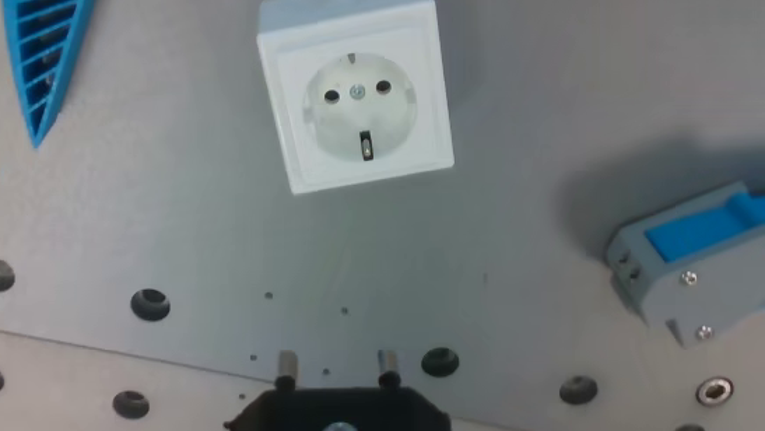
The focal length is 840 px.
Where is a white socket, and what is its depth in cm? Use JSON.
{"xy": [350, 49], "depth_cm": 28.5}
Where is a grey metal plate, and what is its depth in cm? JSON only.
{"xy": [602, 24], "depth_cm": 32.8}
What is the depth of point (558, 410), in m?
0.417
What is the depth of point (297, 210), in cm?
36.8
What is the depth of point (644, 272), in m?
0.341
